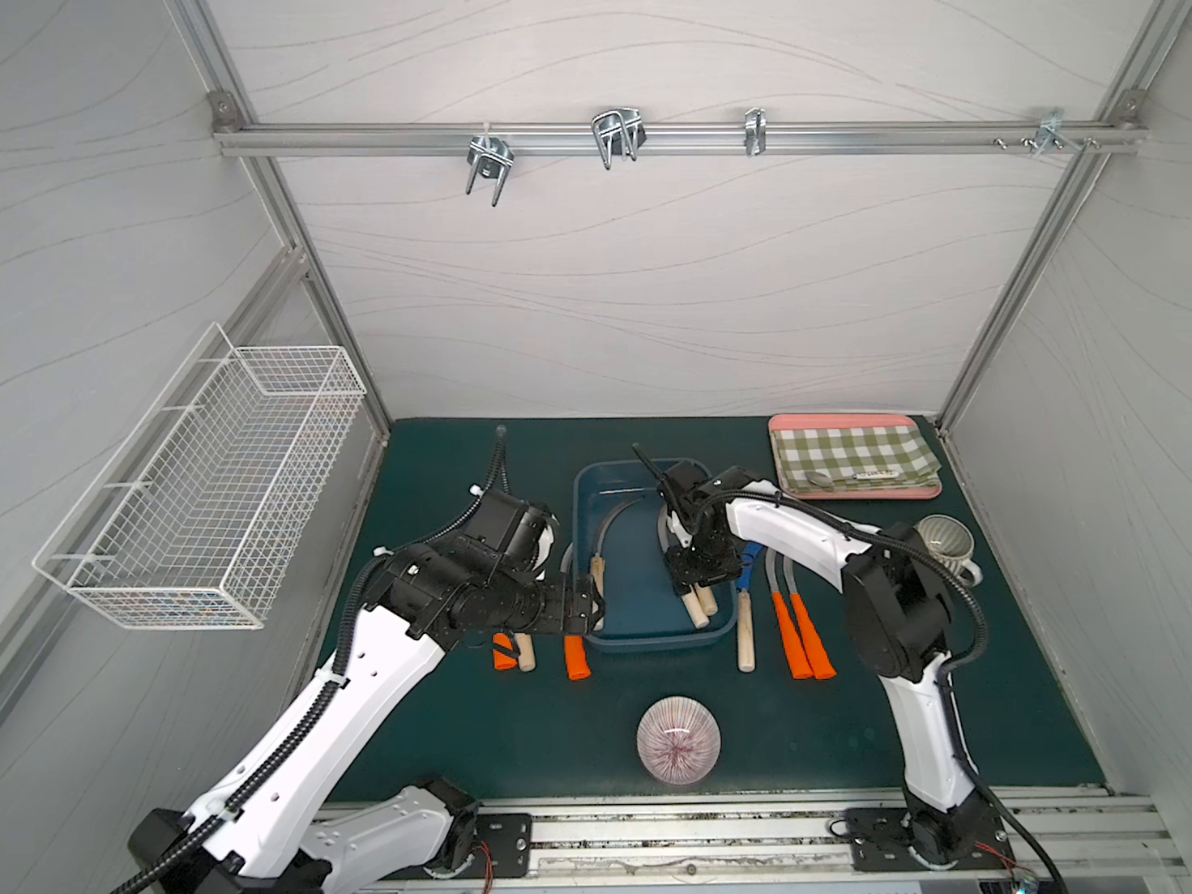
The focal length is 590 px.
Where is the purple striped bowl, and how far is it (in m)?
(679, 738), 0.825 m
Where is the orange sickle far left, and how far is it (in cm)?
(502, 659), 89.1 cm
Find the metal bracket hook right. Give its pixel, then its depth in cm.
(1052, 130), 77.9 cm
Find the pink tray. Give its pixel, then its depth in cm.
(779, 422), 124.0 cm
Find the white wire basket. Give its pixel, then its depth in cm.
(202, 511), 69.7 cm
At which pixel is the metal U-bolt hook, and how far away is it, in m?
(619, 131), 0.781 m
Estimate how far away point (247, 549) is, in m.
0.583
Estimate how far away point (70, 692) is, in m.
0.585
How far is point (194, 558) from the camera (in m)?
0.658
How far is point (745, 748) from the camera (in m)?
0.833
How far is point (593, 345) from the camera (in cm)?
113.3
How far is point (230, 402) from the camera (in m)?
0.764
